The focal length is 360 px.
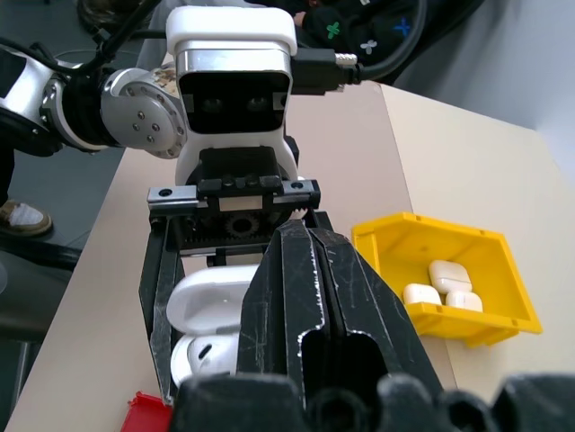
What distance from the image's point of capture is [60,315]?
0.978 ft

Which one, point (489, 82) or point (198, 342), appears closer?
point (198, 342)

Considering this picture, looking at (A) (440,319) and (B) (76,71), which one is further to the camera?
(A) (440,319)

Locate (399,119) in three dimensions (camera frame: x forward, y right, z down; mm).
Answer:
(641, 207, -171)

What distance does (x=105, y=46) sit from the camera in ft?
0.721

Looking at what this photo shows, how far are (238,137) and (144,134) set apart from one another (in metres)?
0.123

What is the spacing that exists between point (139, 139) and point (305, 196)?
0.158 metres

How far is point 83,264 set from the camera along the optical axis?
0.329 m

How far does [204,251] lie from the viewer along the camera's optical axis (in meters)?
0.155

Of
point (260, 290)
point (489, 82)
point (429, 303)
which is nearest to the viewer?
point (260, 290)

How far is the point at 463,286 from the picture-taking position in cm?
40.4

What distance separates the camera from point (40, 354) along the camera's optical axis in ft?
0.912

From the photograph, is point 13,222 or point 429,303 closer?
point 429,303

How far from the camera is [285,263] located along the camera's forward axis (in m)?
0.069

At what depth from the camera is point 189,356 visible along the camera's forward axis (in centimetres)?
10.4

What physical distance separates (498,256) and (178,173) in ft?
1.240

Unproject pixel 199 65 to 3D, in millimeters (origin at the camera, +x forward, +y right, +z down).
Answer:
(109, -26, -46)

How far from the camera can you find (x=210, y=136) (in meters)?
0.148

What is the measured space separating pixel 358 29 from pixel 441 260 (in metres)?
0.805

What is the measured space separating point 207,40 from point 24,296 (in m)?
0.472

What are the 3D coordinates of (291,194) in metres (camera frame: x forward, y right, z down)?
(0.142, 0.003, -0.008)

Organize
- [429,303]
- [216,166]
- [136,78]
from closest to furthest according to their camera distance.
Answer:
[216,166] < [136,78] < [429,303]

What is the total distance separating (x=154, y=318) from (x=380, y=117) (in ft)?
1.941
